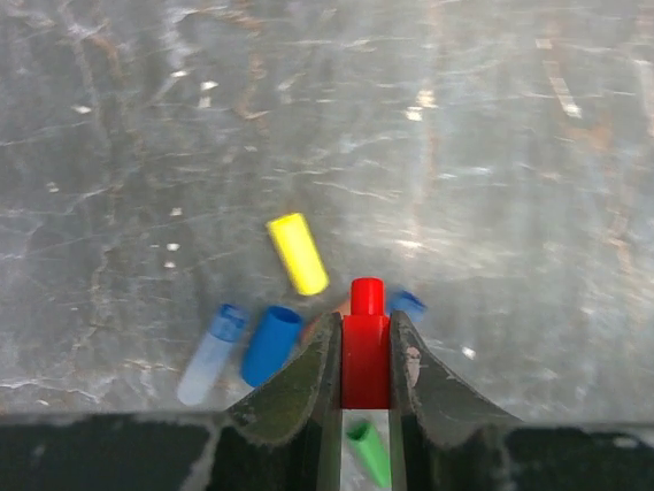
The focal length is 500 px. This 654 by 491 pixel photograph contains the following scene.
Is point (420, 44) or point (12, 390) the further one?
point (12, 390)

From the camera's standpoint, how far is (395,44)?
17.9cm

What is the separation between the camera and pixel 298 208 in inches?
7.61

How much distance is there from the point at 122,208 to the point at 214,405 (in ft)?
0.293

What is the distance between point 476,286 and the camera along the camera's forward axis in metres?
0.208

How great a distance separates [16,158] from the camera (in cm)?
18.2

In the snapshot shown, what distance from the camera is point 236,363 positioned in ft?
0.687

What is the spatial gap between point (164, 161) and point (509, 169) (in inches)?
5.18

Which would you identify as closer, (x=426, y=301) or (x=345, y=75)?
(x=345, y=75)

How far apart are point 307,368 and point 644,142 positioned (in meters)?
0.179

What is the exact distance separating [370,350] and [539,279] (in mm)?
120

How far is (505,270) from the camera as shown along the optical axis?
0.207m

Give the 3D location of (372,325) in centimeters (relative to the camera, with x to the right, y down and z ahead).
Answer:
(1.2, 2.0, 12.4)

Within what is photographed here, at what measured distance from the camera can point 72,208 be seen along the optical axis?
188 mm

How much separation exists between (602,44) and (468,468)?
19.7 centimetres

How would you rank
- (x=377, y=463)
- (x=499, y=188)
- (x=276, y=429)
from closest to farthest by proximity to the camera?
(x=276, y=429)
(x=499, y=188)
(x=377, y=463)

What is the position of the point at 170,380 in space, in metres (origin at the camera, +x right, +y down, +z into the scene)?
(-0.064, 0.056, 0.210)

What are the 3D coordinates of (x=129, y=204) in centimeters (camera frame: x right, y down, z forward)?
(-7.2, -1.5, 18.9)

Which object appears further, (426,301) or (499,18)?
(426,301)

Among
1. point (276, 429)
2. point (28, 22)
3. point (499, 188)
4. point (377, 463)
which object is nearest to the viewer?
point (276, 429)

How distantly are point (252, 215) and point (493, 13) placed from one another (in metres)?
0.116

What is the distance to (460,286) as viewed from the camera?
0.207 m

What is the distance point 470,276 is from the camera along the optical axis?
206 millimetres
